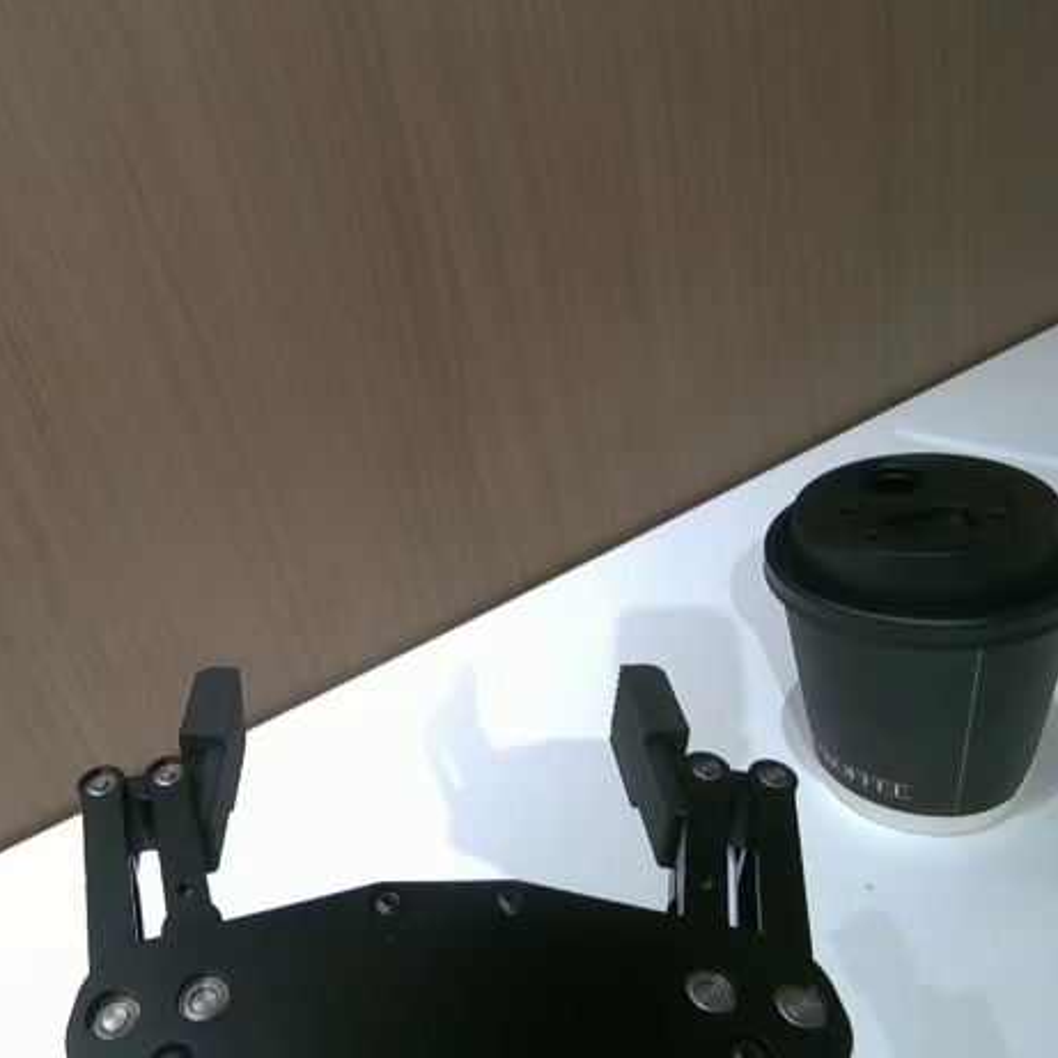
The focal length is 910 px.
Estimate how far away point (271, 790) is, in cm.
39.1
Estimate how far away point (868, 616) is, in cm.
24.9
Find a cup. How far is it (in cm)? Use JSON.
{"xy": [932, 623], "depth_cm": 24.1}
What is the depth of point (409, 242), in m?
0.39
